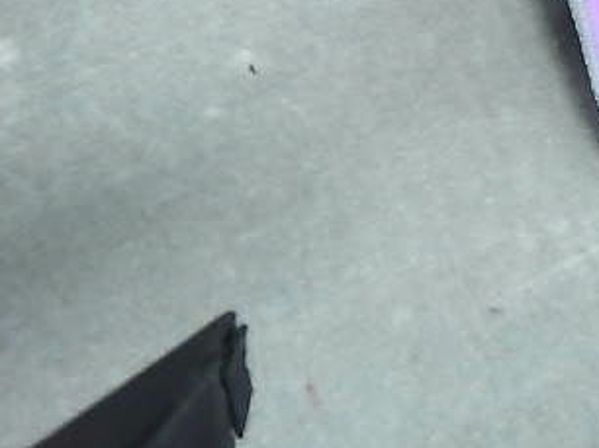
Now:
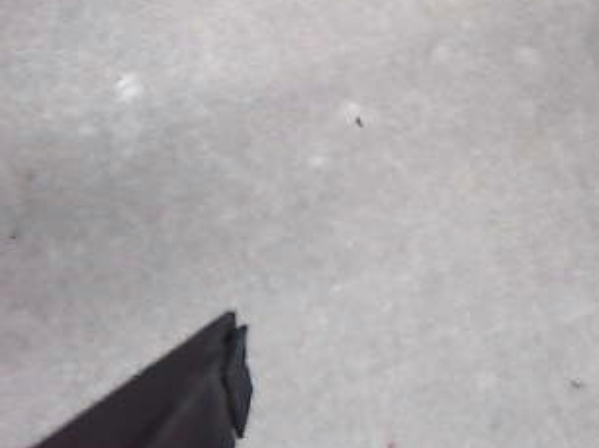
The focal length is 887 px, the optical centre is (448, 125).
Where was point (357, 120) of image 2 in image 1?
[250, 67]
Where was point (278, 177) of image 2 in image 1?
[172, 131]
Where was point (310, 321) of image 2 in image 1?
[217, 273]
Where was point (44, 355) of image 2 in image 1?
out of view
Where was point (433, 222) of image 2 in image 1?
[337, 163]
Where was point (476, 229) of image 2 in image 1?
[382, 167]
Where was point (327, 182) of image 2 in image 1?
[224, 133]
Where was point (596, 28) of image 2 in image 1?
out of view
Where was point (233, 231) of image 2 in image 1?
[129, 190]
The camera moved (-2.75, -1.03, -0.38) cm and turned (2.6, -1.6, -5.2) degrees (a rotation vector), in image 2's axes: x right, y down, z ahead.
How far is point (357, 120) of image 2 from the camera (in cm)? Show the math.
Same point in image 1: (250, 67)
Lens distortion: small
Corrected for the turn = (250, 67) rotated by (-2.6, 1.6, 5.2) degrees = (280, 91)
Parallax in x = 280 - 357 = -77 px
Pixels from centre = 280 - 448 = -168 px
Depth = (focal length * move right - pixels from centre * move ahead) / parallax = (887 * (-2.75) - (-168) * (-0.38)) / (-77) = (-2439.25 - 63.84) / (-77) = -2503.09 / (-77) = 32.5 cm
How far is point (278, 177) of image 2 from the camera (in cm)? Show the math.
Same point in image 1: (172, 131)
Lens distortion: small
Corrected for the turn = (172, 131) rotated by (-2.6, 1.6, 5.2) degrees = (197, 147)
Parallax in x = 197 - 278 = -81 px
Pixels from centre = 197 - 448 = -251 px
Depth = (focal length * move right - pixels from centre * move ahead) / parallax = (887 * (-2.75) - (-251) * (-0.38)) / (-81) = (-2439.25 - 95.38) / (-81) = -2534.63 / (-81) = 31.3 cm
